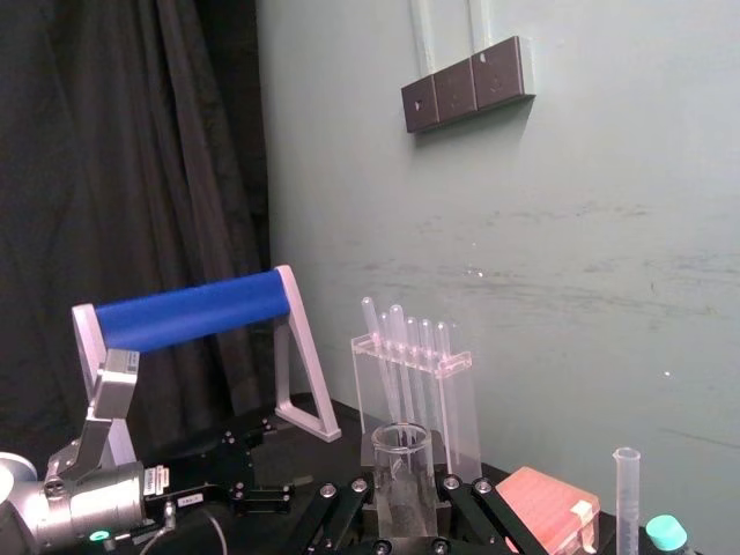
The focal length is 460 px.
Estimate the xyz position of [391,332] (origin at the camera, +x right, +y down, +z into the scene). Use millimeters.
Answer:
(19, 56, 533)

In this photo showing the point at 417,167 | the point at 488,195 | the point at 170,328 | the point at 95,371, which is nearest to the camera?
the point at 95,371

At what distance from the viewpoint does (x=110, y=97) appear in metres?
1.075

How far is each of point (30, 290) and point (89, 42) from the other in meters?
0.604

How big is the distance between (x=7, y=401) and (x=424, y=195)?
1.055 metres

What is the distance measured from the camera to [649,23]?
1.896 ft

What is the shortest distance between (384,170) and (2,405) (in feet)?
3.360

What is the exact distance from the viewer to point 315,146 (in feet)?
3.966

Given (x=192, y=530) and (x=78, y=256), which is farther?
(x=78, y=256)

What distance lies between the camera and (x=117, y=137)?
1083 millimetres

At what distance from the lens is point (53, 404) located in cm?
107.6

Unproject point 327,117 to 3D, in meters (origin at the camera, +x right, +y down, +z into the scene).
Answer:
(-0.118, -0.420, 1.139)

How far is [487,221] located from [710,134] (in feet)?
1.164

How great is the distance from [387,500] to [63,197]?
1212 millimetres

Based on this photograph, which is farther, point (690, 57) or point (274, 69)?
point (274, 69)

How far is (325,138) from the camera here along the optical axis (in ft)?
3.821

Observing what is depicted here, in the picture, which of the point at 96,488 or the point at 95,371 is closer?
the point at 96,488

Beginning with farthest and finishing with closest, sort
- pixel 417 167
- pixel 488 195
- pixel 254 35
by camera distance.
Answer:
pixel 254 35 → pixel 417 167 → pixel 488 195

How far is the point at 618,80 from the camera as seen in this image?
24.31 inches

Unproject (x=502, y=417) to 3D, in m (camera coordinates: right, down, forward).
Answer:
(0.253, 0.264, 0.900)

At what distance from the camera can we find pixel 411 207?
982 mm

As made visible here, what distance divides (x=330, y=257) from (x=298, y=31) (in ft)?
1.924

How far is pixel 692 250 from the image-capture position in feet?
1.942
